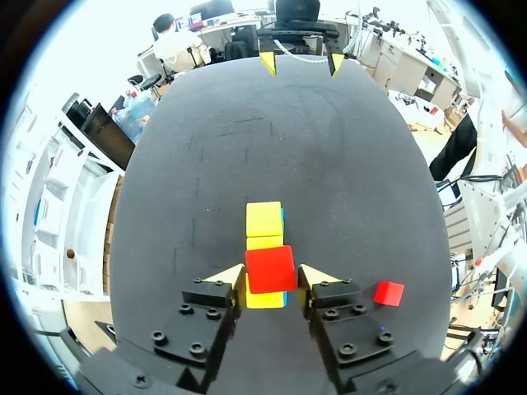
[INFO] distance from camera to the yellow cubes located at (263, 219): 14.8 centimetres.
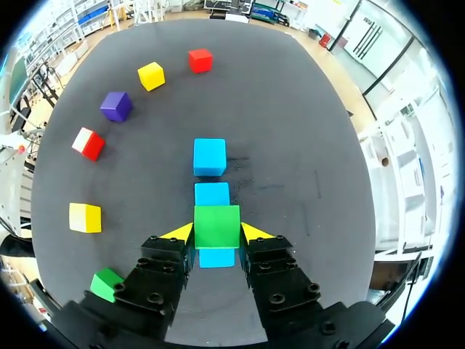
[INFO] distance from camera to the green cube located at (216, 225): 9.1 centimetres.
